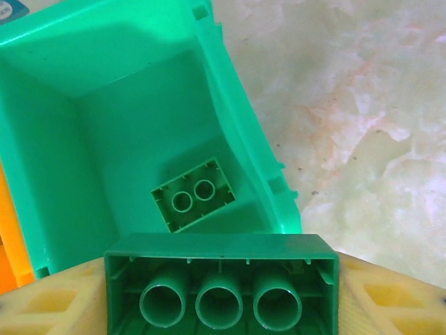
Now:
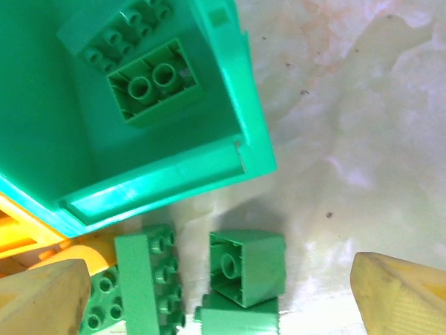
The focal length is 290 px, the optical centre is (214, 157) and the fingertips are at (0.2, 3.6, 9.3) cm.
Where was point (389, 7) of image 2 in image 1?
[377, 123]
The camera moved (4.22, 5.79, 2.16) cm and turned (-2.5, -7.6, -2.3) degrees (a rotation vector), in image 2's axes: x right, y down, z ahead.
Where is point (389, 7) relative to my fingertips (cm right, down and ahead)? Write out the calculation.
Match in image 1: (377, 123)
Lens distortion: small
Corrected for the turn = (377, 123) rotated by (2.5, 7.6, 2.3) degrees = (435, 114)
Disparity in y = 114 - 7 = 107 px
Pixels from centre = 114 - 157 = -43 px
Depth = (focal length * move down - pixels from centre * move ahead) / disparity = (290 * 5.79 - (-43) * 2.16) / 107 = (1679.1 - (-92.88)) / 107 = 1771.98 / 107 = 16.6 cm
Right of the camera ≈ 10.2 cm
Down from the camera ≈ -8.8 cm
From the fingertips = (right, down, depth) - fingertips = (10.2, -8.8, 16.6) - (0.2, 3.6, 9.3) = (10.0, -12.4, 7.3) cm
Between the fingers? no
